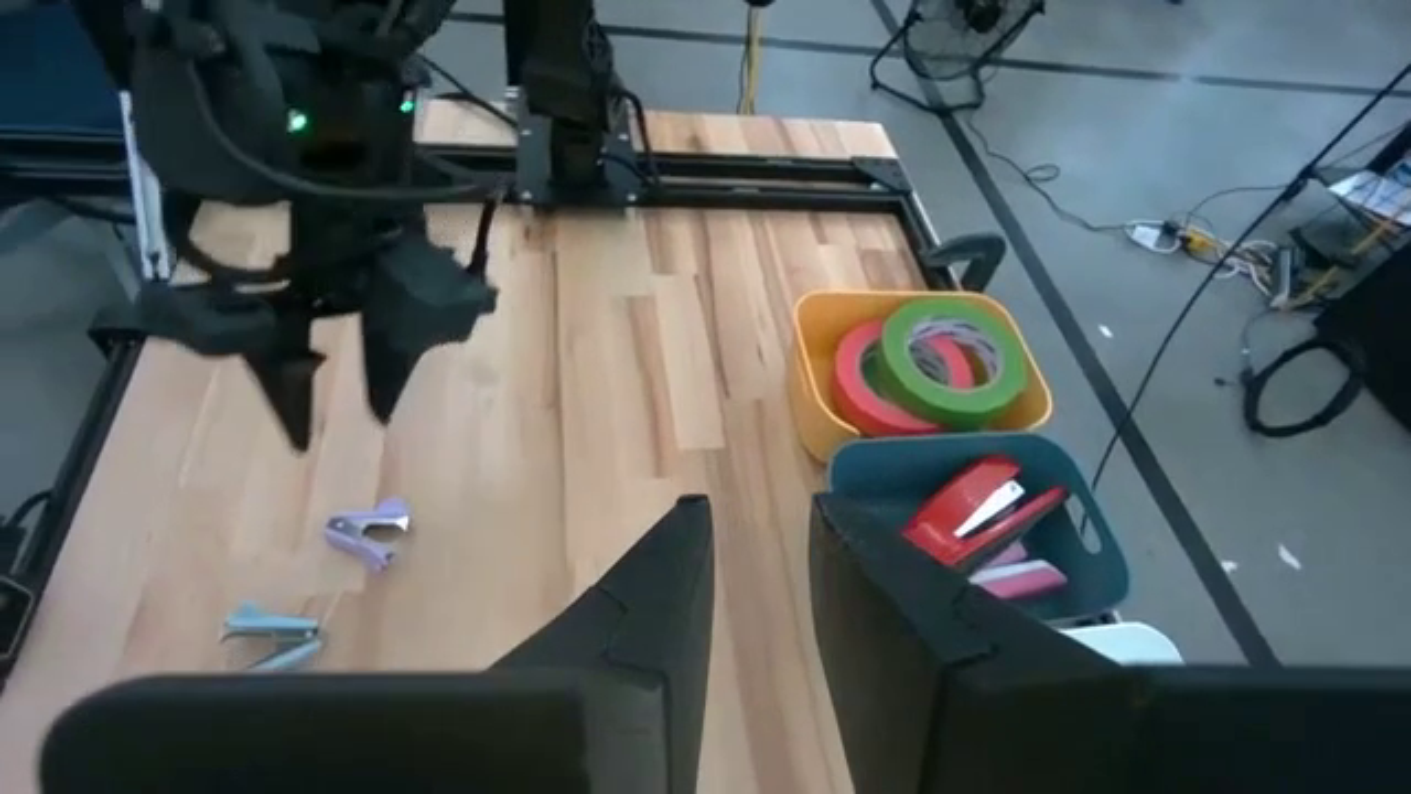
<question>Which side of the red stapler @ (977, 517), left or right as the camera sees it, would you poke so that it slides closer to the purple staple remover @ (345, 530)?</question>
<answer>Right.</answer>
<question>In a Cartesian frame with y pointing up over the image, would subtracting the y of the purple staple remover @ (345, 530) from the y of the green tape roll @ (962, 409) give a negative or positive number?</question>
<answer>Positive.</answer>
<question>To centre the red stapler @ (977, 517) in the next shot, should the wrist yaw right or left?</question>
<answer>Right.</answer>
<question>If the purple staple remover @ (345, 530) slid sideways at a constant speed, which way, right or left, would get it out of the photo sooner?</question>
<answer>Left.</answer>
